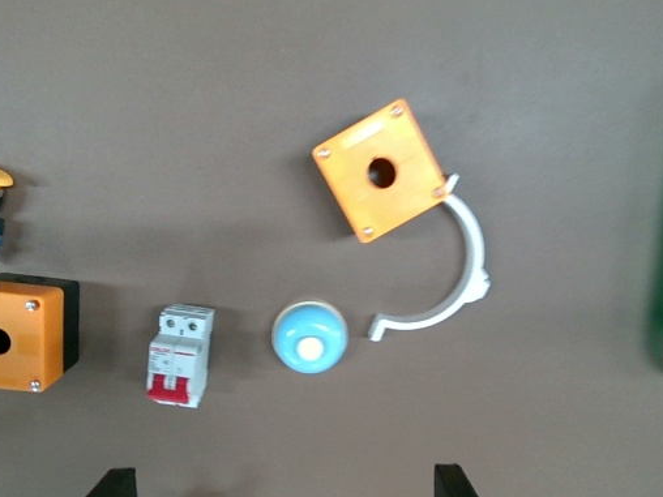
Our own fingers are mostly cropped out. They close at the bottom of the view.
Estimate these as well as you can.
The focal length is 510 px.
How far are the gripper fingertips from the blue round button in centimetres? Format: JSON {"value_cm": 24.8}
